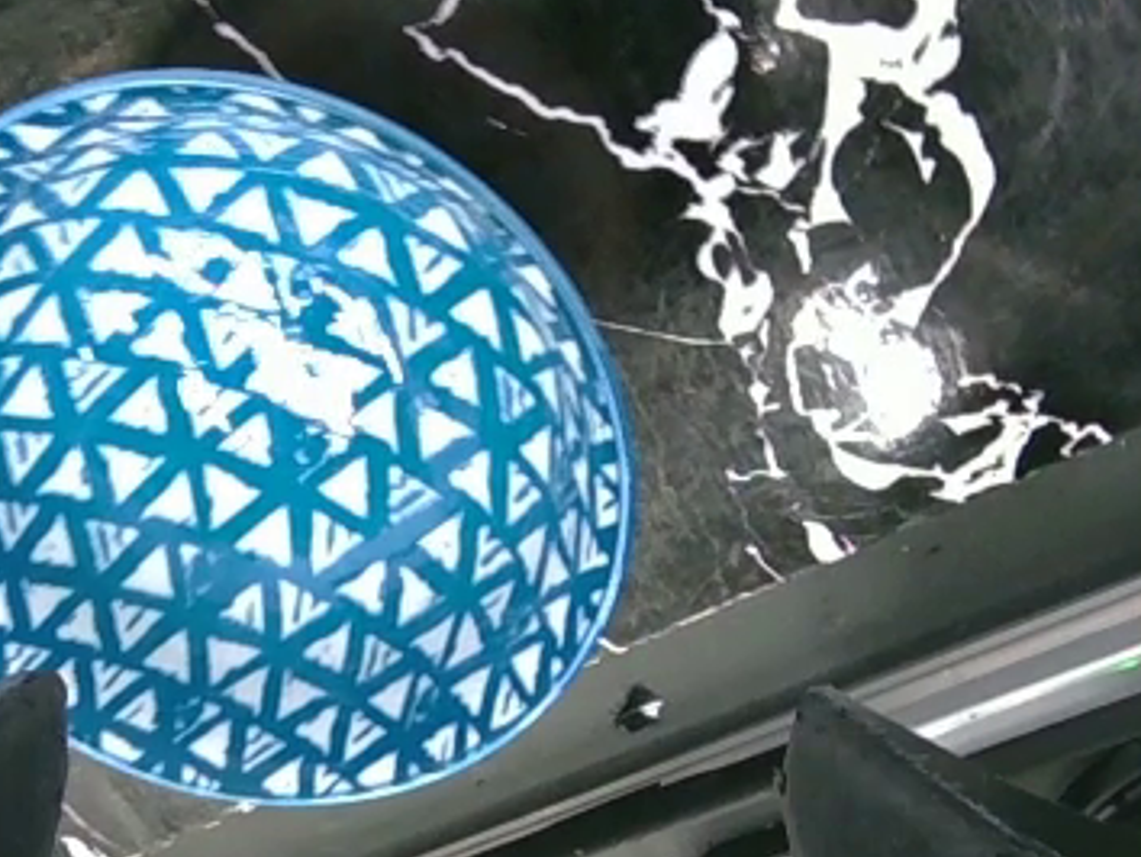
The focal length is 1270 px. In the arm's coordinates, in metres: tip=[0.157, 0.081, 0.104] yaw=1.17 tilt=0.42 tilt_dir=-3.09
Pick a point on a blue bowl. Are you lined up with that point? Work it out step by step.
Blue bowl: pixel (240, 436)
Going straight down, the gripper lands at: (502, 457)
Error right in the image ≈ -0.048 m
Error up in the image ≈ -0.001 m
Image right, in the arm's axes = (cos(yaw), sin(yaw)) = (cos(1.17), sin(1.17)) = (0.390, 0.921)
Image up, in the arm's axes = (-sin(yaw), cos(yaw)) = (-0.921, 0.390)
Move = error right × image right + error up × image up = -0.048 × (0.390, 0.921) + (-0.001) × (-0.921, 0.390) = (-0.018, -0.045) m
New position = tip + move = (0.157, 0.081) + (-0.018, -0.045) = (0.139, 0.036) m
Distance to move = √((-0.018)² + (-0.045)²) = 0.048 m
Lined up (within 0.02 m)? 0.048 ≥ 0.02, so no
